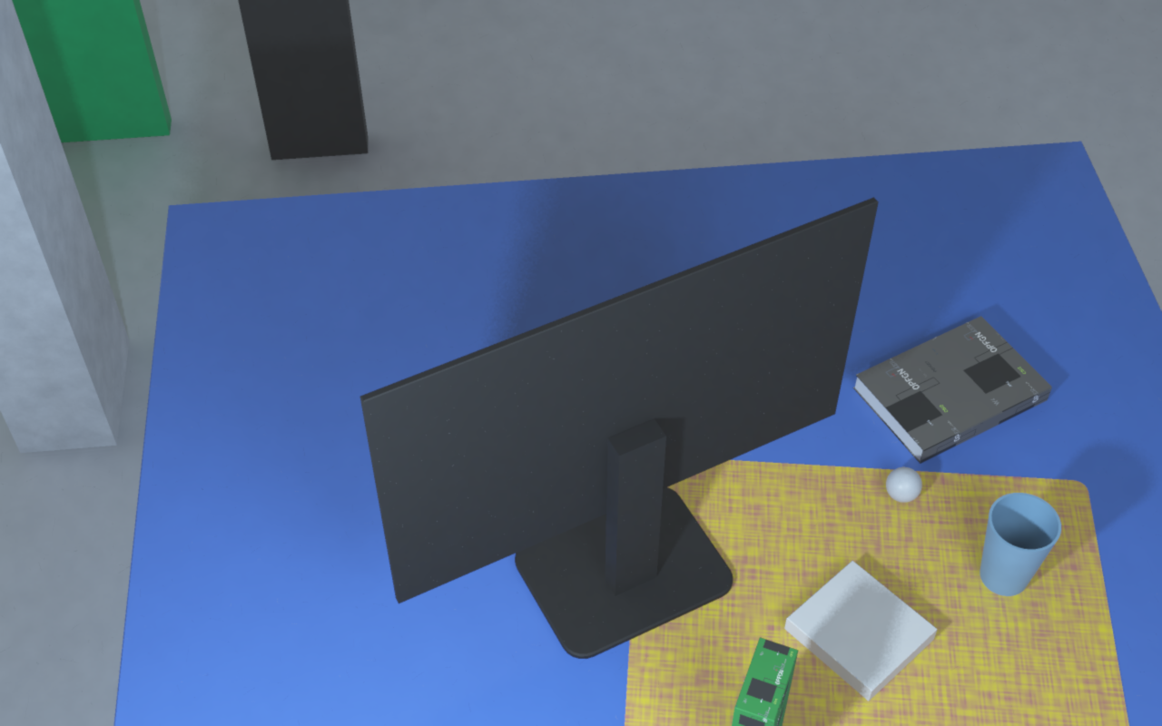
Question: In this photo, does the book located at <951, 388> lie less than 1 m from the point the shot was taken from?
Answer: No

Question: Is the box located at <861, 630> set back farther from the camera than pixel <70, 308>?
Answer: No

Question: What's the distance to the ball located at <903, 485> from the camera position? Answer in m. No need to be exact. Number only.
Answer: 1.8

Question: Which of pixel <857, 120> and the monitor located at <615, 432> is at the greater distance from the camera?
Answer: pixel <857, 120>

